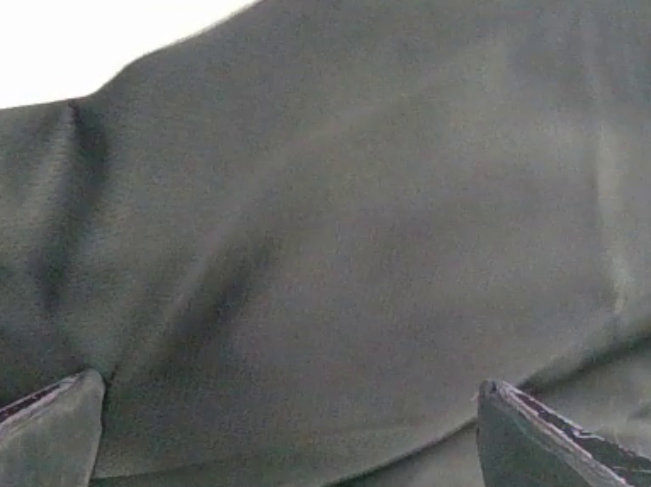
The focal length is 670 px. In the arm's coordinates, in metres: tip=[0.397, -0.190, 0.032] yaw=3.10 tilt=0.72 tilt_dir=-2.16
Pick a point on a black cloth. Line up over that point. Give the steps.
Black cloth: at (534, 146)
Where the gripper would land: (255, 364)
Gap right in the image ≈ 0.083 m
Gap up in the image ≈ 0.052 m
Image right, in the arm's axes = (cos(yaw), sin(yaw)) = (cos(3.10), sin(3.10)) = (-0.999, 0.042)
Image up, in the arm's axes = (-sin(yaw), cos(yaw)) = (-0.042, -0.999)
Move = gap right × image right + gap up × image up = 0.083 × (-0.999, 0.042) + 0.052 × (-0.042, -0.999) = (-0.085, -0.048) m
New position = tip + move = (0.397, -0.190) + (-0.085, -0.048) = (0.312, -0.238) m
Distance to move = √((-0.085)² + (-0.048)²) = 0.098 m
Lined up already (within 0.02 m)? 0.098 ≥ 0.02, so no
